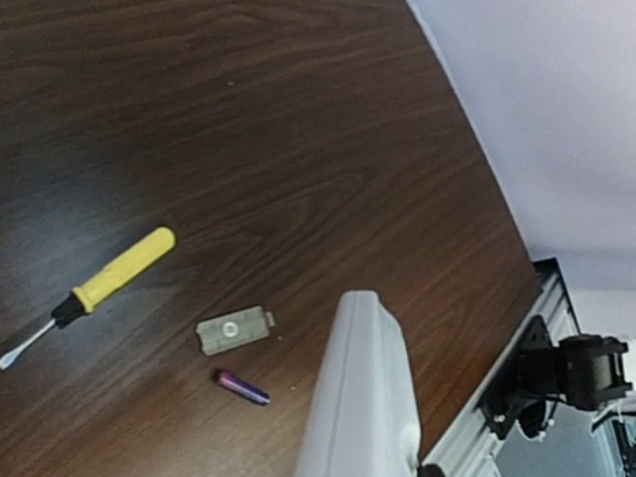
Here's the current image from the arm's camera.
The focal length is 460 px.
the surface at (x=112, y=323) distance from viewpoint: 0.285 m
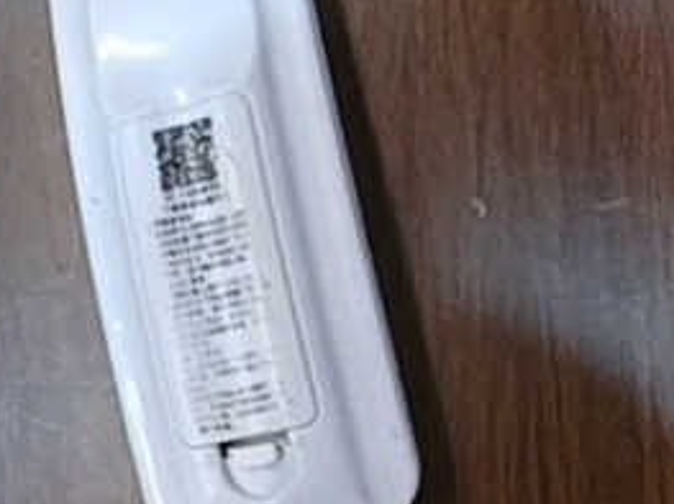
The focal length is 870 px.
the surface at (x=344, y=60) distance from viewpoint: 0.163 m
